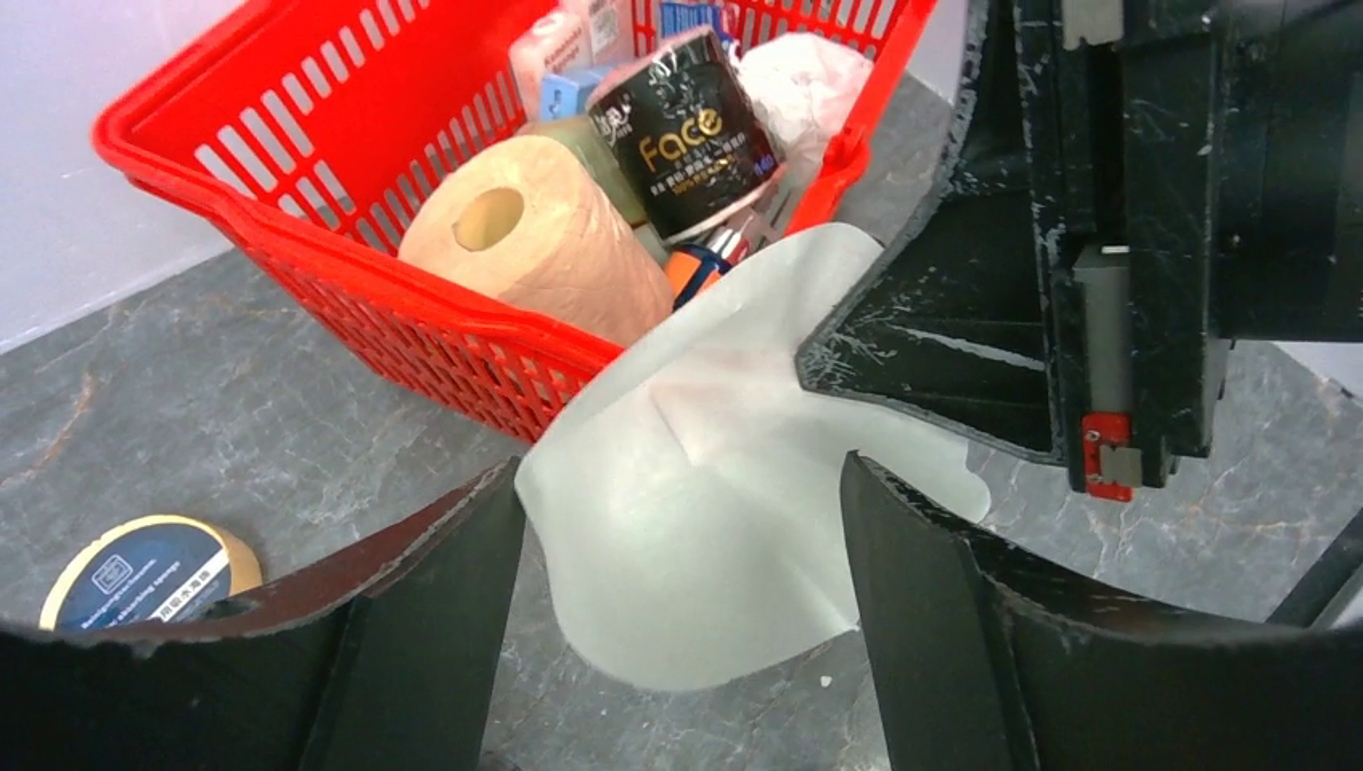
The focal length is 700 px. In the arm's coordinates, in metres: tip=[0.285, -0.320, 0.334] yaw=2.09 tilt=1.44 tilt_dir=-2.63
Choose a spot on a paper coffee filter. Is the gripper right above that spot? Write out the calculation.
Paper coffee filter: at (679, 474)
Where the gripper would land: (684, 529)
Offset right in the image ≈ -0.001 m
Offset up in the image ≈ 0.013 m
Image right, in the arm's axes = (cos(yaw), sin(yaw)) = (cos(2.09), sin(2.09)) = (-0.496, 0.868)
Image up, in the arm's axes = (-sin(yaw), cos(yaw)) = (-0.868, -0.496)
Move = offset right × image right + offset up × image up = -0.001 × (-0.496, 0.868) + 0.013 × (-0.868, -0.496) = (-0.011, -0.007) m
New position = tip + move = (0.285, -0.320) + (-0.011, -0.007) = (0.274, -0.327) m
Length of the move = √((-0.011)² + (-0.007)²) = 0.013 m
Lined up (within 0.02 m)? 0.013 < 0.02, so yes
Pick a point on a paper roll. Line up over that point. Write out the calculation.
Paper roll: at (518, 233)
Where the gripper would land: (684, 529)
Offset right in the image ≈ -0.081 m
Offset up in the image ≈ 0.185 m
Image right, in the arm's axes = (cos(yaw), sin(yaw)) = (cos(2.09), sin(2.09)) = (-0.496, 0.868)
Image up, in the arm's axes = (-sin(yaw), cos(yaw)) = (-0.868, -0.496)
Move = offset right × image right + offset up × image up = -0.081 × (-0.496, 0.868) + 0.185 × (-0.868, -0.496) = (-0.120, -0.162) m
New position = tip + move = (0.285, -0.320) + (-0.120, -0.162) = (0.165, -0.482) m
Length of the move = √((-0.120)² + (-0.162)²) = 0.202 m
Lined up already (within 0.02 m)? 0.202 ≥ 0.02, so no
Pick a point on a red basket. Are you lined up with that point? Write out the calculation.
Red basket: at (296, 129)
Where the gripper would land: (684, 529)
Offset right in the image ≈ -0.223 m
Offset up in the image ≈ 0.276 m
Image right, in the arm's axes = (cos(yaw), sin(yaw)) = (cos(2.09), sin(2.09)) = (-0.496, 0.868)
Image up, in the arm's axes = (-sin(yaw), cos(yaw)) = (-0.868, -0.496)
Move = offset right × image right + offset up × image up = -0.223 × (-0.496, 0.868) + 0.276 × (-0.868, -0.496) = (-0.129, -0.330) m
New position = tip + move = (0.285, -0.320) + (-0.129, -0.330) = (0.156, -0.650) m
Length of the move = √((-0.129)² + (-0.330)²) = 0.354 m
Lined up (within 0.02 m)? 0.354 ≥ 0.02, so no
